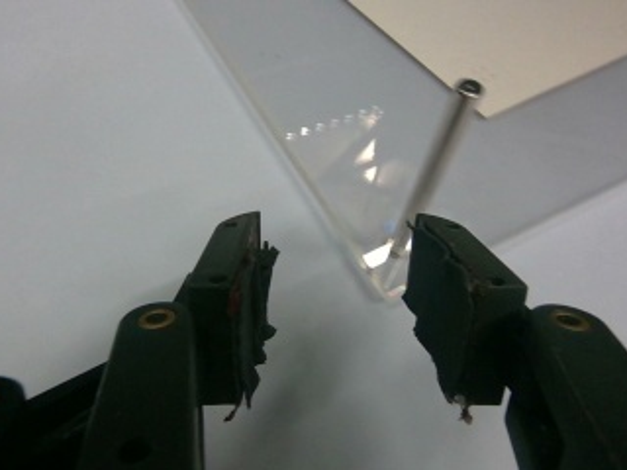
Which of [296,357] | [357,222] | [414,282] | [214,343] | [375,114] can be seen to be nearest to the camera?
[214,343]

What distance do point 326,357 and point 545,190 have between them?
0.376 feet

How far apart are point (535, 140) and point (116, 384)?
0.637 feet

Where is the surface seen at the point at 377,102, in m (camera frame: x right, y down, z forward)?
(0.029, -0.061, 0.197)

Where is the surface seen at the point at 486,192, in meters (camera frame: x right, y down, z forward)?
(0.069, -0.017, 0.171)

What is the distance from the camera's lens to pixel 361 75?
0.206 metres

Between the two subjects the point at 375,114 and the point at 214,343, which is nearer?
the point at 214,343

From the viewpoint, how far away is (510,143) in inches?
7.40

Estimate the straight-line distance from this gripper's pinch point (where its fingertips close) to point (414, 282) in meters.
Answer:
0.025

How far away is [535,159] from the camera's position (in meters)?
0.184

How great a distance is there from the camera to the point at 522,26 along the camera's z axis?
0.241 meters

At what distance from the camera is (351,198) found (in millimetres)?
164

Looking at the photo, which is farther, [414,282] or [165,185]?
[165,185]

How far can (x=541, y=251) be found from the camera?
0.517 feet

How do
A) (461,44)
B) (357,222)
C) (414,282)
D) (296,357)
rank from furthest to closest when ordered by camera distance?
1. (461,44)
2. (357,222)
3. (296,357)
4. (414,282)

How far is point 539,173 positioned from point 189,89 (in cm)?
15.7

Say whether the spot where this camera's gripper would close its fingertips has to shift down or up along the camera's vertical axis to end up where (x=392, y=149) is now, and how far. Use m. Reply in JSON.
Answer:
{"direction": "up", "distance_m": 0.043}

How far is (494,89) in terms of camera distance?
8.19 inches

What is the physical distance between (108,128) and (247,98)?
0.061 metres

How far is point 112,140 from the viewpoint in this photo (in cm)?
17.2

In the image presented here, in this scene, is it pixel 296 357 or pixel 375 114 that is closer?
pixel 296 357

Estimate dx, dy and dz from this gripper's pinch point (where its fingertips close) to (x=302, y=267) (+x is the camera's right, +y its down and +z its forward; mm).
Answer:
(-9, 4, 32)

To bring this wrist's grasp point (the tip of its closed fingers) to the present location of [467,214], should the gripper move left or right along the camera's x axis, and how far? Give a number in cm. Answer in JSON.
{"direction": "right", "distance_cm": 5.3}

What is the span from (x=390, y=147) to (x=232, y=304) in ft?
0.419

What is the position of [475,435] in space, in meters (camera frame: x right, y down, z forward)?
(0.045, 0.056, 0.120)

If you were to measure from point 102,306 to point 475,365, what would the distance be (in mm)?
111

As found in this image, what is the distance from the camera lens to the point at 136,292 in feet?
0.446
